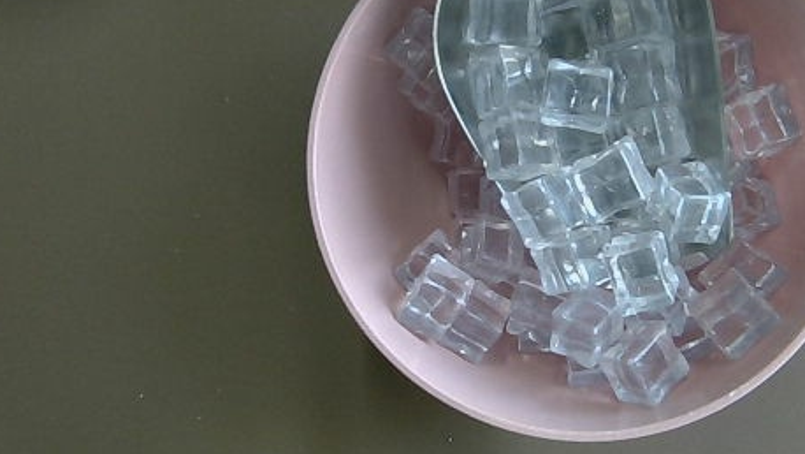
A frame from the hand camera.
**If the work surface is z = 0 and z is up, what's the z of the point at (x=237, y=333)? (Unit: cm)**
0.0 cm

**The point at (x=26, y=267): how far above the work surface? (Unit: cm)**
0.0 cm

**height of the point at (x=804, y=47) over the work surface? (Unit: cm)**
7.9 cm

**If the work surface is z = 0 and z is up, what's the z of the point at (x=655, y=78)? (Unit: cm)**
8.7 cm

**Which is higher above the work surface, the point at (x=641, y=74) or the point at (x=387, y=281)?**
the point at (x=641, y=74)

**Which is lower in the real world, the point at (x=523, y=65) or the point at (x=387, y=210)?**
the point at (x=387, y=210)

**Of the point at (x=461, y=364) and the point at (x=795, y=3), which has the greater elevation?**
the point at (x=795, y=3)

